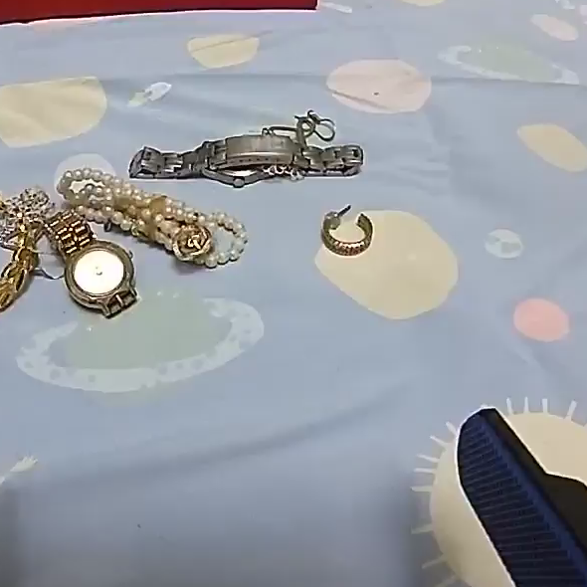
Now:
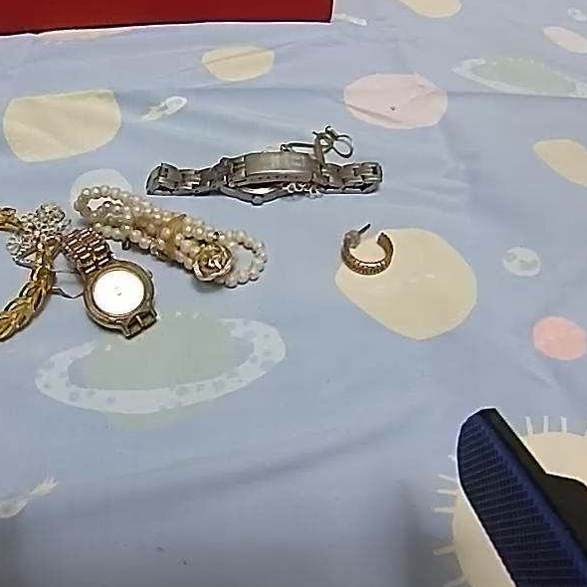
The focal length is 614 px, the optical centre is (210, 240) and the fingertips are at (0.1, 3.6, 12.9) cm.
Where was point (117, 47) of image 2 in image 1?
[104, 35]
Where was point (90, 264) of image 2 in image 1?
[71, 244]
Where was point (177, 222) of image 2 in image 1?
[158, 204]
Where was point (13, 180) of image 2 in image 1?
out of view
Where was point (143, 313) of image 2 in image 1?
[123, 293]
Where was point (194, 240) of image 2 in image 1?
[174, 221]
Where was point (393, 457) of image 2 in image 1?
[373, 436]
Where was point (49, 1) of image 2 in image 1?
out of view
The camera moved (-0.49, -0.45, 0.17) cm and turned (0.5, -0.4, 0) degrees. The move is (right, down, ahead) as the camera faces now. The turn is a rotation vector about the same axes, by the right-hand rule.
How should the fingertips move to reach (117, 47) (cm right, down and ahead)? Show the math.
In image 1: (104, 35)
Lens distortion: small
Without the rotation = (104, 35) rotated by (-0.5, 0.4, 0) degrees = (109, 41)
Disparity in x = 109 - 117 = -8 px, too small to triangulate
Estimated depth ~ 30.3 cm
Right of the camera ~ -4.8 cm
Down from the camera ~ -9.9 cm
Offset = (right, down, depth) - fingertips = (-4.8, -9.9, 30.3) - (0.1, 3.6, 12.9) = (-4.9, -13.5, 17.4) cm
Between the fingers? no
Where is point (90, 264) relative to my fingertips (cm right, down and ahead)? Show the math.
In image 1: (71, 244)
Lens distortion: small
Without the rotation = (71, 244) rotated by (-0.5, 0.4, 0) degrees = (75, 249)
Disparity in x = 75 - 90 = -15 px
Pixels from centre = 75 - 210 = -135 px
Depth = (focal length * move right - pixels from centre * move ahead) / disparity = (614 * (-0.49) - (-135) * 0.17) / (-15) = (-300.86 - (-22.95)) / (-15) = -277.91 / (-15) = 18.5 cm
Right of the camera = (x - centre x) * depth / focal length = (90 - 210) * 18.5 / 614 = -3.6 cm
Down from the camera = (y - centre y) * depth / focal length = (264 - 240) * 18.5 / 614 = 0.7 cm
Offset = (right, down, depth) - fingertips = (-3.6, 0.7, 18.5) - (0.1, 3.6, 12.9) = (-3.7, -2.9, 5.6) cm
Between the fingers? no
